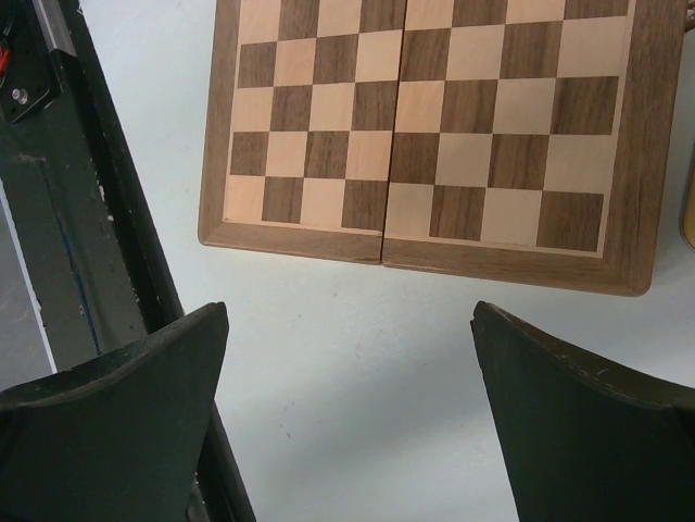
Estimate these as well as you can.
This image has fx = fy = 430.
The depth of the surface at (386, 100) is 26 cm.
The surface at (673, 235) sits 23 cm from the camera.
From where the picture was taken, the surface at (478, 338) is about 14 cm away.
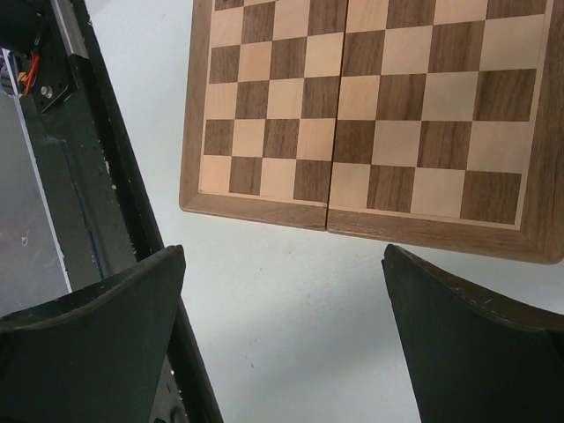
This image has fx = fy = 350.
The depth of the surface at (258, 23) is 27 cm.
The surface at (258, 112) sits 27 cm from the camera.
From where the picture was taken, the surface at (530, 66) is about 20 cm away.
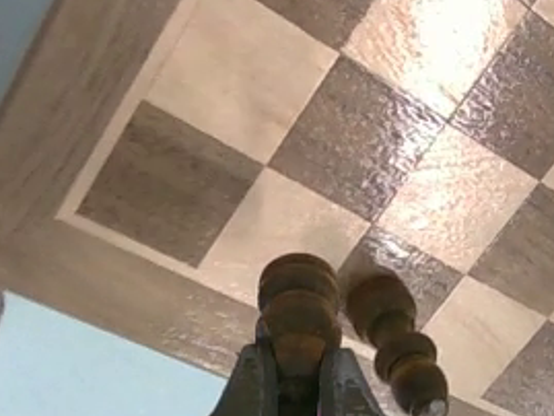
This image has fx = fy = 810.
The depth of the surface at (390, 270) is 20 cm.
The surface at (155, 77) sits 17 cm from the camera.
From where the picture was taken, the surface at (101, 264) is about 18 cm away.
